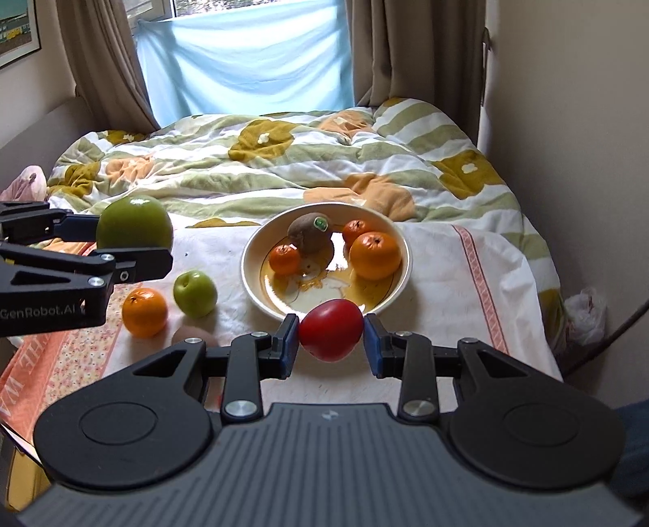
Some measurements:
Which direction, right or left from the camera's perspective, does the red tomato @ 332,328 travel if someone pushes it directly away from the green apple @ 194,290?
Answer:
right
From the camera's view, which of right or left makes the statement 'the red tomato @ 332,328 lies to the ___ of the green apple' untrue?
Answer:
left
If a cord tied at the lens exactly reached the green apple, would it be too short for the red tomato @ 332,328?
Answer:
no
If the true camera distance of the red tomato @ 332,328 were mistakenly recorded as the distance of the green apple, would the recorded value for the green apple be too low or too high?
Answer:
too low
